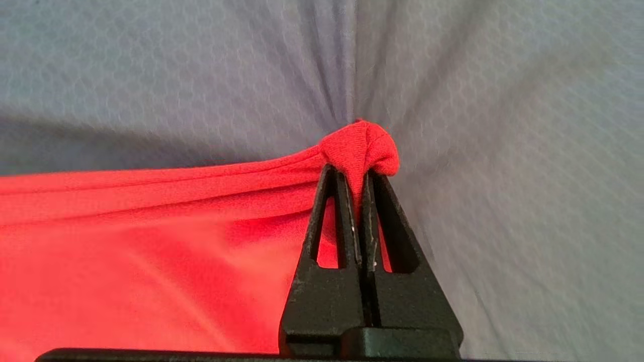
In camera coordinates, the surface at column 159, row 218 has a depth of fifteen centimetres.
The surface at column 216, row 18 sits sixteen centimetres from the camera.
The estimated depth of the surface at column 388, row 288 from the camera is eight centimetres.
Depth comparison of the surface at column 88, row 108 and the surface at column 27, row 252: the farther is the surface at column 88, row 108.
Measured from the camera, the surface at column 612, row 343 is eighteen centimetres away.
